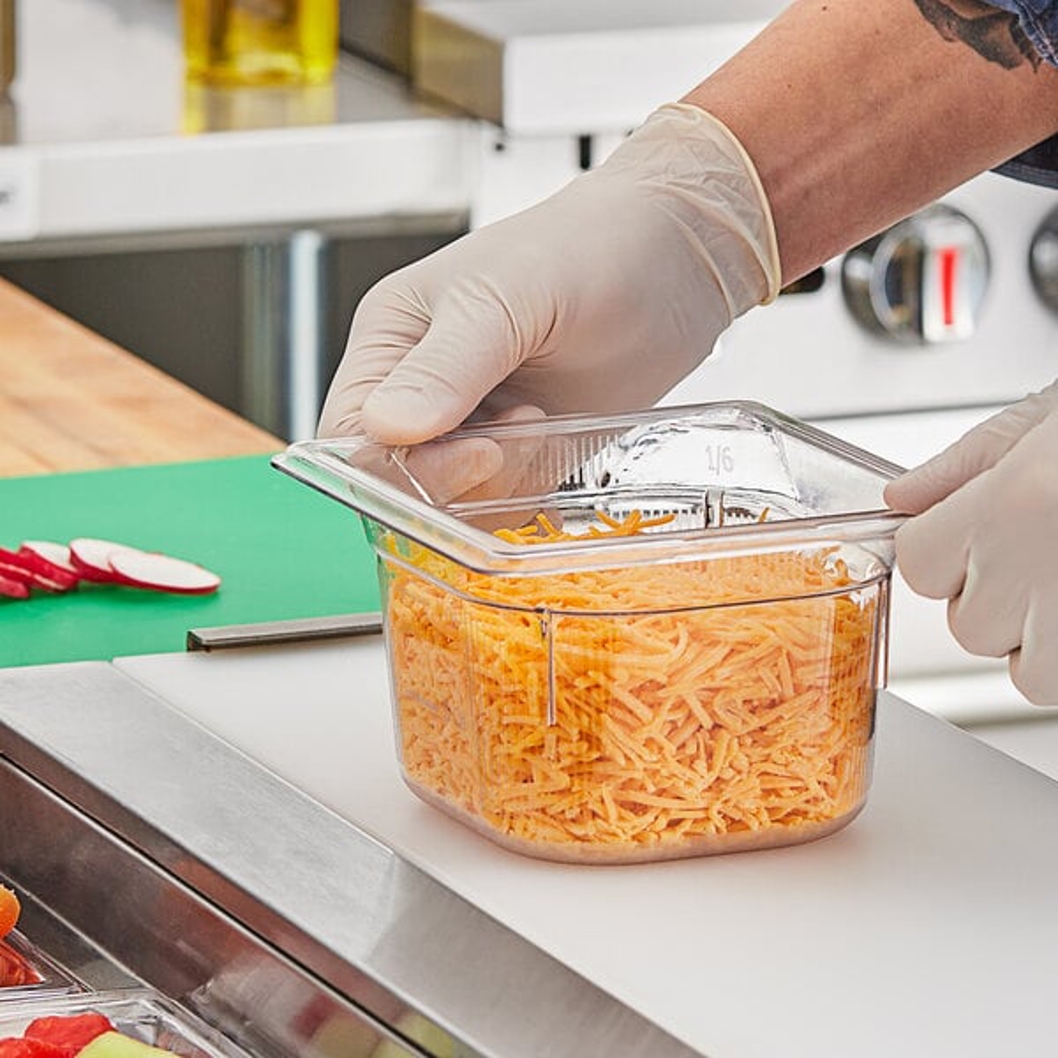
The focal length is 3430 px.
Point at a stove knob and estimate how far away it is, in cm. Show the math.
Position in the image: (919, 279)
Edges: (850, 309), (986, 247)
Span in the image = √((986 − 850)² + (309 − 247)²) = 149 px
Actual span ≈ 7.1 cm
Distance = focal length × actual span ÷ span in the image = 3430 × 7.1 ÷ 149 = 163.4 cm
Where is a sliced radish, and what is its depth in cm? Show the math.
Position in the image: (161, 572)
Edges: (110, 561), (219, 584)
Span in the image = √((219 − 110)² + (584 − 561)²) = 111 px
Actual span ≈ 3.8 cm
Distance = focal length × actual span ÷ span in the image = 3430 × 3.8 ÷ 111 = 117.4 cm
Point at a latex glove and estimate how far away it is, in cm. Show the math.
Position in the image: (570, 291)
Edges: (320, 425), (764, 196)
Span in the image = √((764 − 320)² + (425 − 196)²) = 500 px
Actual span ≈ 15.8 cm
Distance = focal length × actual span ÷ span in the image = 3430 × 15.8 ÷ 500 = 108.4 cm
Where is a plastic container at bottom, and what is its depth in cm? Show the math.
Position in the image: (630, 625)
Edges: (275, 461), (884, 678)
Span in the image = √((884 − 275)² + (678 − 461)²) = 647 px
Actual span ≈ 17.2 cm
Distance = focal length × actual span ÷ span in the image = 3430 × 17.2 ÷ 647 = 91.2 cm
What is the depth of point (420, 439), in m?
0.981
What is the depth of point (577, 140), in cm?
160.3
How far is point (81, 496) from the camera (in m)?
1.270
